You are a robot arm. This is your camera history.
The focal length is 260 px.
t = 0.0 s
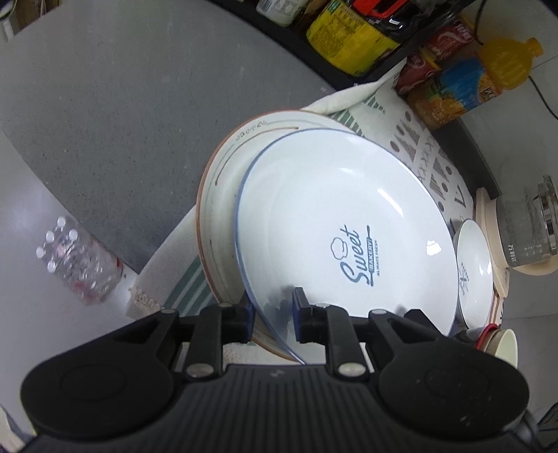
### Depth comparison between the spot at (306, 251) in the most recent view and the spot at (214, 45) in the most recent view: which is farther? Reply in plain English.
Of the spot at (306, 251) in the most recent view and the spot at (214, 45) in the most recent view, the more distant from the viewpoint is the spot at (214, 45) in the most recent view.

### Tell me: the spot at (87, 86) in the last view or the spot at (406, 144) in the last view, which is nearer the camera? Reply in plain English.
Between the spot at (87, 86) in the last view and the spot at (406, 144) in the last view, the one closer to the camera is the spot at (87, 86) in the last view.

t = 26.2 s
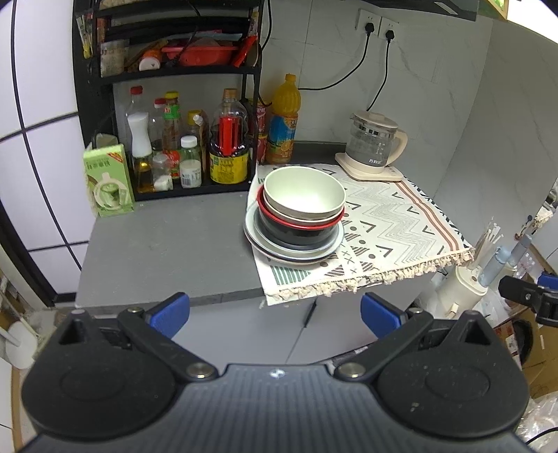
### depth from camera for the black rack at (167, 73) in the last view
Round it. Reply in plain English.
The distance between the lens and the black rack at (167, 73) in the last view is 18 inches.

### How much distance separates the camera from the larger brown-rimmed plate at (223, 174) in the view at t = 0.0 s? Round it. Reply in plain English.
Relative to the camera, the larger brown-rimmed plate at (223, 174) in the view at t = 0.0 s sits at a depth of 7 inches.

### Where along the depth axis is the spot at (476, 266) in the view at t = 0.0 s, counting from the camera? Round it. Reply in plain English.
The picture puts the spot at (476, 266) in the view at t = 0.0 s at a depth of 13 inches.

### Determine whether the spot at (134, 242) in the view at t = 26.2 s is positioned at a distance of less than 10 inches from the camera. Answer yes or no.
no

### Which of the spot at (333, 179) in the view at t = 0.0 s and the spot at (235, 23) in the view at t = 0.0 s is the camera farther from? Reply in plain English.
Of the spot at (333, 179) in the view at t = 0.0 s and the spot at (235, 23) in the view at t = 0.0 s, the more distant from the viewpoint is the spot at (235, 23) in the view at t = 0.0 s.

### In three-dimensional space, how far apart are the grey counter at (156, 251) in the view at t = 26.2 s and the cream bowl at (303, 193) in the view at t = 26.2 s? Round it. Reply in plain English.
In the real scene, the grey counter at (156, 251) in the view at t = 26.2 s and the cream bowl at (303, 193) in the view at t = 26.2 s are separated by 13 inches, point to point.

